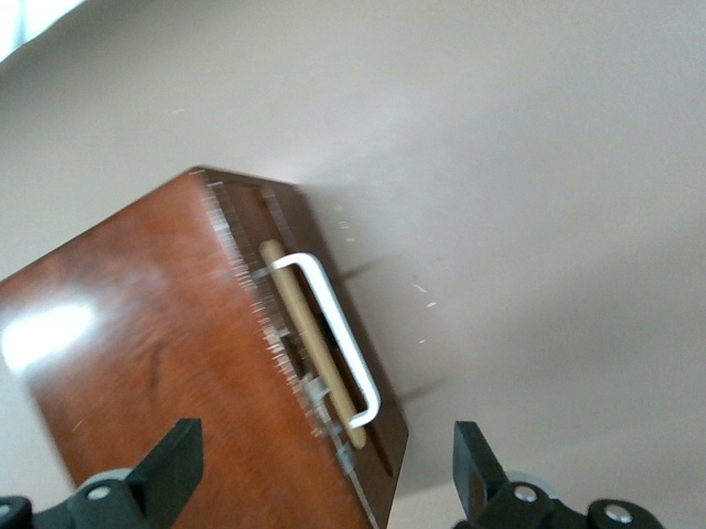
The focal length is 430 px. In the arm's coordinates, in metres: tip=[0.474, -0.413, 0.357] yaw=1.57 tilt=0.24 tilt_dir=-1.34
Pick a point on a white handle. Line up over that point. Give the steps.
White handle: at (310, 265)
Going straight down, the gripper lands at: (419, 278)
Offset right in the image ≈ -0.078 m
Offset up in the image ≈ 0.036 m
Image right, in the arm's axes = (cos(yaw), sin(yaw)) = (cos(1.57), sin(1.57)) = (0.001, 1.000)
Image up, in the arm's axes = (-sin(yaw), cos(yaw)) = (-1.000, 0.001)
Move = offset right × image right + offset up × image up = -0.078 × (0.001, 1.000) + 0.036 × (-1.000, 0.001) = (-0.036, -0.078) m
New position = tip + move = (0.474, -0.413) + (-0.036, -0.078) = (0.438, -0.491) m
Length of the move = √((-0.036)² + (-0.078)²) = 0.086 m
Lined up to begin with (within 0.02 m)? 0.086 ≥ 0.02, so no
